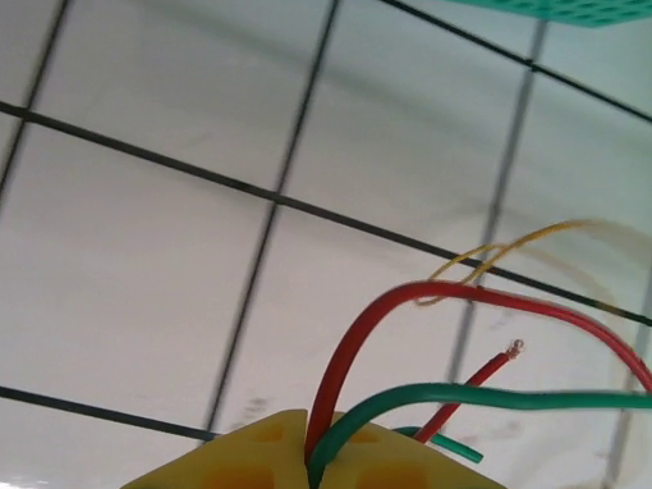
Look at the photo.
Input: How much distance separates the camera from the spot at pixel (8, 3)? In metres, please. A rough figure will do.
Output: Roughly 0.18m from the viewpoint.
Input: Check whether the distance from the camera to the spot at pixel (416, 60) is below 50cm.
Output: yes
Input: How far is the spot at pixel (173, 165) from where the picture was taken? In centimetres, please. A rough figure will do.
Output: 20cm from the camera.
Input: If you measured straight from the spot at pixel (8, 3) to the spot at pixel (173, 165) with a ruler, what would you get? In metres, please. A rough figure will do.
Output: Looks like 0.08m.
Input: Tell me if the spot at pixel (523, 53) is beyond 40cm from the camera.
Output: no
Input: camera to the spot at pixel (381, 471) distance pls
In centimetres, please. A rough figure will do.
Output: Its depth is about 7cm.
